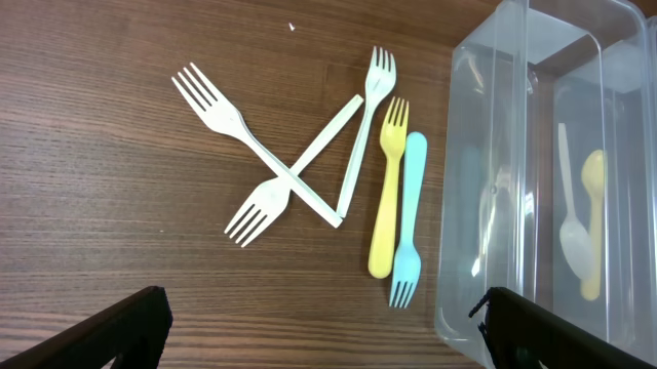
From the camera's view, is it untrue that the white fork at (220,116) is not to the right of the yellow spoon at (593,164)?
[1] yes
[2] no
[2] no
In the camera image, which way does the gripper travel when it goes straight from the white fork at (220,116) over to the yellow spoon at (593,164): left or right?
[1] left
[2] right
[2] right
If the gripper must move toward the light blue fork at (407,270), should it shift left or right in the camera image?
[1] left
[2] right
[2] right
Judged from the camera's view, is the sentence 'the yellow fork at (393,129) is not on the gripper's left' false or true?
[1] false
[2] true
[2] true
